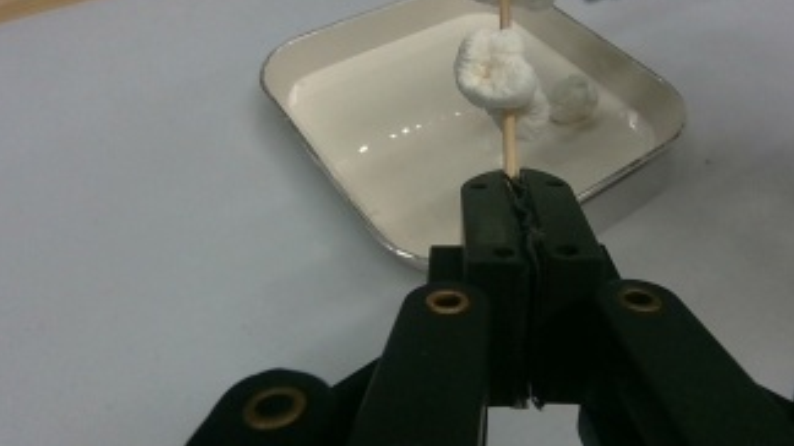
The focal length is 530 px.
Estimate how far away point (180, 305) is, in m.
0.185
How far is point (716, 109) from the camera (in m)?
0.258
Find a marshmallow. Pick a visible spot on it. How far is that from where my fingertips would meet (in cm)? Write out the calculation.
Where the fingertips would meet: at (506, 234), depth ~ 11.4 cm
Marshmallow: at (574, 94), depth ~ 24.2 cm
Ahead = object depth - fingertip depth = 24.2 - 11.4 = 12.8 cm
Right of the fingertips ~ 4.2 cm
Down from the fingertips ~ -5.5 cm
Distance = sqrt(ahead**2 + right**2 + down**2) = sqrt(12.8**2 + 4.2**2 + (-5.5)**2) = 14.6 cm
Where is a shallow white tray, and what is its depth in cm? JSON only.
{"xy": [359, 79], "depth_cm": 26.2}
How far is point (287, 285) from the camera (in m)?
0.191
